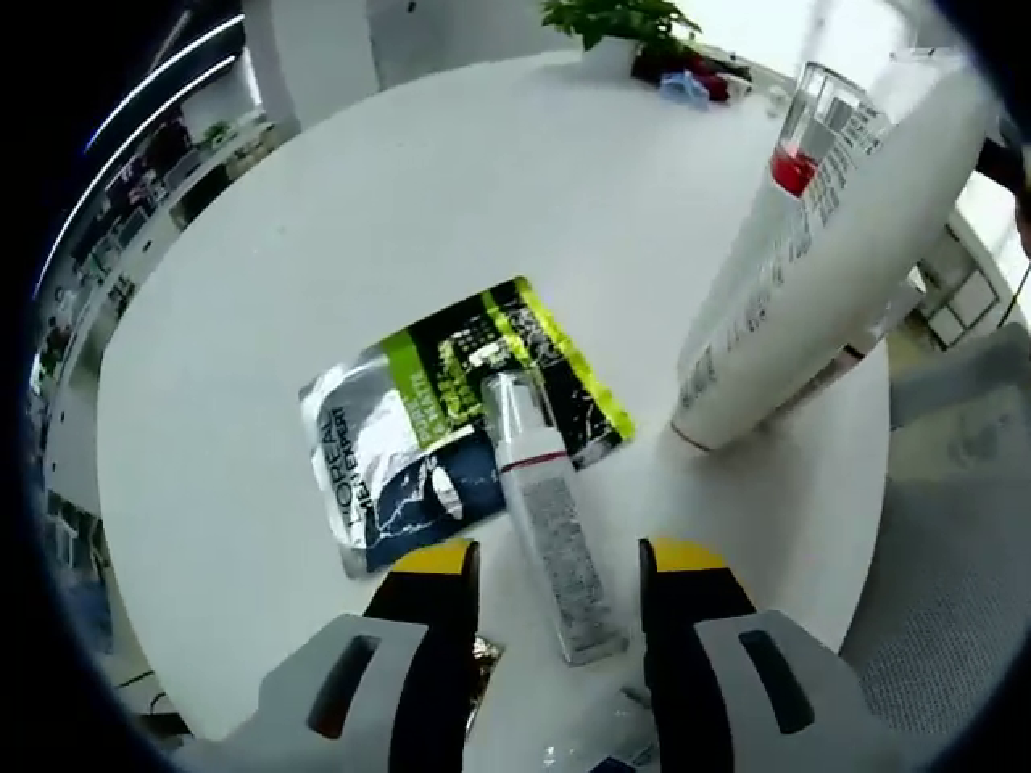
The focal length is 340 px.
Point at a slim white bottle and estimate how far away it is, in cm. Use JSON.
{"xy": [535, 466], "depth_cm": 12.6}
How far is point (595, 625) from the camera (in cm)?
10.3
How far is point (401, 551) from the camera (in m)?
0.136
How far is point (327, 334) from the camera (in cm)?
19.0
